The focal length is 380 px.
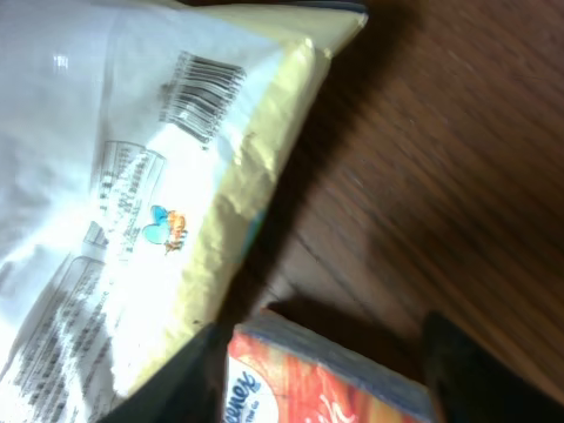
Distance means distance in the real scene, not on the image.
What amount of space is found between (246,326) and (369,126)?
86 millimetres

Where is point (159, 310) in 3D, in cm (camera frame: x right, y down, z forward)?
(-3.9, 3.2, 12.5)

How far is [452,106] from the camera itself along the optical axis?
13.3 cm

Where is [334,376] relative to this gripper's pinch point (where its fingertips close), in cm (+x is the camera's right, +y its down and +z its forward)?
(1.0, 2.0, 2.9)

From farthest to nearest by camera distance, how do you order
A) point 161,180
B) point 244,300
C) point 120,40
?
point 244,300
point 161,180
point 120,40

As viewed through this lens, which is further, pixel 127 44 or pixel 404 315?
pixel 404 315

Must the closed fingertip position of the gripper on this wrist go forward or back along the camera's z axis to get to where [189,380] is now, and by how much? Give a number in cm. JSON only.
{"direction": "back", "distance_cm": 2.2}

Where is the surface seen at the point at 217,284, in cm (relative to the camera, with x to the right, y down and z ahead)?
(-2.0, 2.4, 12.4)

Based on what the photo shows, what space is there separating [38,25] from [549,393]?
0.186 meters

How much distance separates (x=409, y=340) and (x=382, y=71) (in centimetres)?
10.1

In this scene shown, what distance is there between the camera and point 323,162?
0.487 feet

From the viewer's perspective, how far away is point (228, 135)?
4.17 inches

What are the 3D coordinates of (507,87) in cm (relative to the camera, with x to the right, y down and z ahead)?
(7.9, -4.3, 12.7)

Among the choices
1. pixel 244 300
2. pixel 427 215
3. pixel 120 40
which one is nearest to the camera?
pixel 120 40

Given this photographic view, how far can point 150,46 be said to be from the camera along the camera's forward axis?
0.095 m

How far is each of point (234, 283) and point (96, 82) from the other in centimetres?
9.2

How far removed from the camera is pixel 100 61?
3.77 inches

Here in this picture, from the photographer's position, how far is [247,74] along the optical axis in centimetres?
10.0

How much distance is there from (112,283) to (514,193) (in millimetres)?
139

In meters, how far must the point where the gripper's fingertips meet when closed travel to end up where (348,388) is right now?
0.039

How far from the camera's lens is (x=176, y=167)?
11.2 cm

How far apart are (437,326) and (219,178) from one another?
0.069 meters

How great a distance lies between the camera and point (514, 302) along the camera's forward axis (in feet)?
0.416

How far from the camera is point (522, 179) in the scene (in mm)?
126

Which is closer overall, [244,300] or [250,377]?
[250,377]

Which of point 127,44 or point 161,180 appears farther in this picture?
point 161,180

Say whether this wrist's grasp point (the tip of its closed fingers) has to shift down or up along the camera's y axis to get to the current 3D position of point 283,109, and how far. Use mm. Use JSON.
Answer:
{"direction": "up", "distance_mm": 62}
